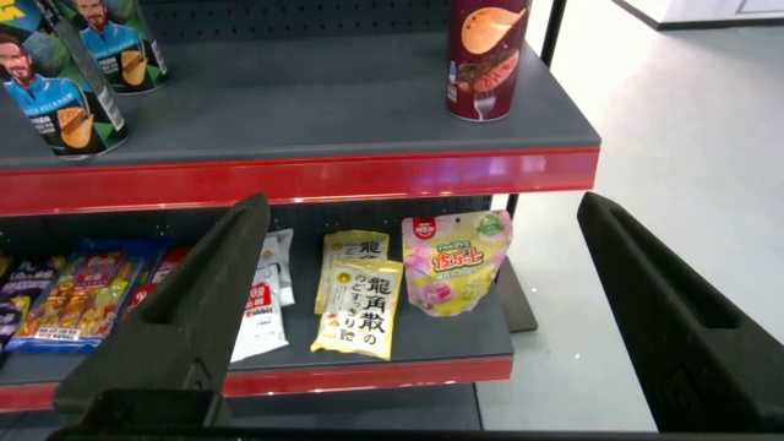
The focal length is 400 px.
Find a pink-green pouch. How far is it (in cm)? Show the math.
Location: (459, 260)
Edge pixels: (403, 269), (504, 260)
Apparent span = √((504 − 403)² + (269 − 260)²) = 101 px
True span ≈ 17.9 cm
Distance from the camera = focal length × true span ÷ apparent span = 400 × 17.9 ÷ 101 = 70.9 cm
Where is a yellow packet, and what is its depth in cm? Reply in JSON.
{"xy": [358, 305], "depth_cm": 73.1}
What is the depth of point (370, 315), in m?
0.719
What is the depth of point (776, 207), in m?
1.752
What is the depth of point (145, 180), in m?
0.349
